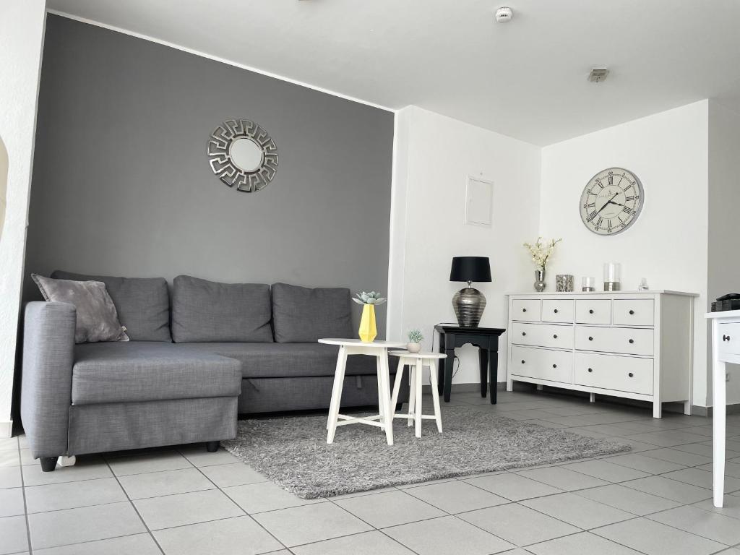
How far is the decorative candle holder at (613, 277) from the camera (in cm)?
510.9
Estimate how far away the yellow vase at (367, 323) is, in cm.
328.3
